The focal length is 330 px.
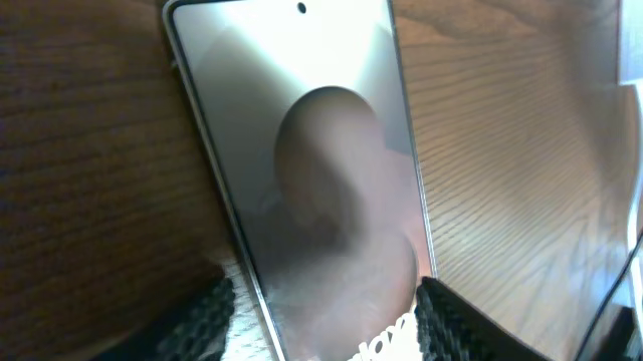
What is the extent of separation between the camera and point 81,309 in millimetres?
76

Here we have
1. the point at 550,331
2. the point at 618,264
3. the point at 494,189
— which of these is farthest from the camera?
the point at 618,264

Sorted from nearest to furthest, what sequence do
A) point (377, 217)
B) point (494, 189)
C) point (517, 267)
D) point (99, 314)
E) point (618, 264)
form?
1. point (99, 314)
2. point (377, 217)
3. point (494, 189)
4. point (517, 267)
5. point (618, 264)

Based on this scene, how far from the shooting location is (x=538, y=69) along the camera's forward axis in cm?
22.1

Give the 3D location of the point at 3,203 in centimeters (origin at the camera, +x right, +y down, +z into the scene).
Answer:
(-6.6, 0.5, 6.7)

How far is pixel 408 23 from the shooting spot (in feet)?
0.452

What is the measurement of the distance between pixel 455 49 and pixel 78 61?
0.503 ft

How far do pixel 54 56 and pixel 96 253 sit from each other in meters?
0.045

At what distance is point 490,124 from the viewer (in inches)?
7.39

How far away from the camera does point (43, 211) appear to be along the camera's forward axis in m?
0.071

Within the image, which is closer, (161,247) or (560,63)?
(161,247)

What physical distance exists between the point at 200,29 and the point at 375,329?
11.8 cm

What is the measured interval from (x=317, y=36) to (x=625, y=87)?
43.7 cm

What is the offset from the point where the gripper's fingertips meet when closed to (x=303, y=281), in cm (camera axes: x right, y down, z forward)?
(-0.6, -0.1, 1.1)

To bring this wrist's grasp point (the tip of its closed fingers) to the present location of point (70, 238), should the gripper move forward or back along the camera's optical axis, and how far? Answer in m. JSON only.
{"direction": "back", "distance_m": 0.021}

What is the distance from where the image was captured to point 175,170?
3.41 inches

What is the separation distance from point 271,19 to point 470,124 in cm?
12.6

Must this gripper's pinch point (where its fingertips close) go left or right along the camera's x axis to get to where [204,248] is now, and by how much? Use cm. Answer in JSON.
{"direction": "left", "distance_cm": 3.3}

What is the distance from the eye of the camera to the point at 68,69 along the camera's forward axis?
72mm

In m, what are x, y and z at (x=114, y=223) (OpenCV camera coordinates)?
(-0.051, 0.010, 0.079)

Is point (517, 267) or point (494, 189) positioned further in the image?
point (517, 267)

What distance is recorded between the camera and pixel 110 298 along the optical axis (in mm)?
80

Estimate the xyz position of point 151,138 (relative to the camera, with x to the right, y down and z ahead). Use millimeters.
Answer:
(-44, -11, 83)

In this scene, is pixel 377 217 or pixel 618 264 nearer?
pixel 377 217

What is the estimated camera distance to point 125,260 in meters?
0.081

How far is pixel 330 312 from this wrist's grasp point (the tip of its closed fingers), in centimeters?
2.3

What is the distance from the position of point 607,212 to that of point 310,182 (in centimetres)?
41.7
